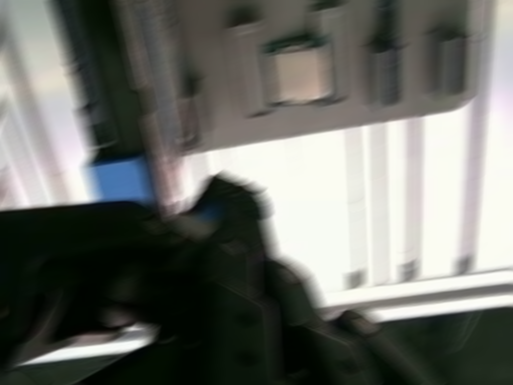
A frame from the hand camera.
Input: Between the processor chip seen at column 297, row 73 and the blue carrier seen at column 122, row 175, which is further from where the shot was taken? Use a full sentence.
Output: Between the blue carrier seen at column 122, row 175 and the processor chip seen at column 297, row 73, the object deeper in the scene is the processor chip.
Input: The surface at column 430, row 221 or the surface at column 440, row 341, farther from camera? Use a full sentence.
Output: Of the pair the surface at column 430, row 221 and the surface at column 440, row 341, the one farther out is the surface at column 440, row 341.
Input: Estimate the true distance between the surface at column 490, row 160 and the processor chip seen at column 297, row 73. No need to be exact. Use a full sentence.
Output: In the real scene, the surface at column 490, row 160 and the processor chip seen at column 297, row 73 are separated by 150 millimeters, point to point.
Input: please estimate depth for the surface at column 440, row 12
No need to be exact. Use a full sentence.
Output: The camera is separated from the surface at column 440, row 12 by 318 millimeters.
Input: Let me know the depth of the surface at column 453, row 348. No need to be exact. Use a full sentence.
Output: The image puts the surface at column 453, row 348 at a depth of 1496 millimeters.
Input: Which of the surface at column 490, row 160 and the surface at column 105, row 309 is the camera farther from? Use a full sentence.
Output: Between the surface at column 105, row 309 and the surface at column 490, row 160, the one that lies farther from the camera is the surface at column 490, row 160.
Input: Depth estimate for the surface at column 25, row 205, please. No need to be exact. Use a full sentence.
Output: The surface at column 25, row 205 lies at roughly 365 millimeters from the camera.
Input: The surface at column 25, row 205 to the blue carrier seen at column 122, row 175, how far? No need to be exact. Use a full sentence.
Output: The straight-line distance between the surface at column 25, row 205 and the blue carrier seen at column 122, row 175 is 216 millimeters.
